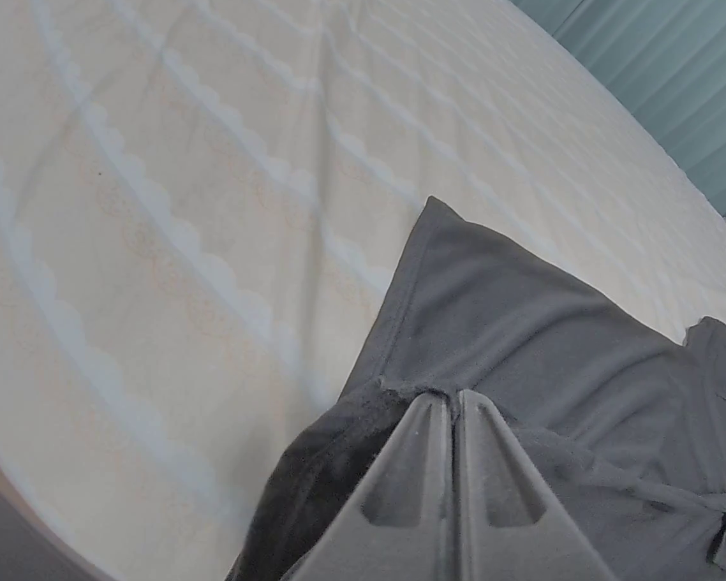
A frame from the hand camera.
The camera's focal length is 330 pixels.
Question: Give me the range from the camera to the spot at (242, 101). Answer in inches.
Answer: roughly 9.0 in

Question: how far away is the spot at (202, 9) from the camera in this shot
Answer in inches.
Answer: roughly 10.1 in

Question: Does the camera see the spot at (407, 298) from a shorter distance than the spot at (666, 357)? Answer yes or no.
Answer: yes

Question: Work out how far the spot at (297, 118) is from the spot at (303, 273). Answer in inches.
Answer: roughly 5.1 in

Question: Relative to the camera, is the spot at (297, 118) farther off than the spot at (303, 273)? Answer yes or no.
Answer: yes

Question: Give me the range from the camera to the spot at (688, 447). Answer in inches.
Answer: roughly 10.0 in

Question: Please compute the straight-line distance between the spot at (202, 9) and the spot at (666, 357). Answer in inches.
Answer: roughly 25.8 in

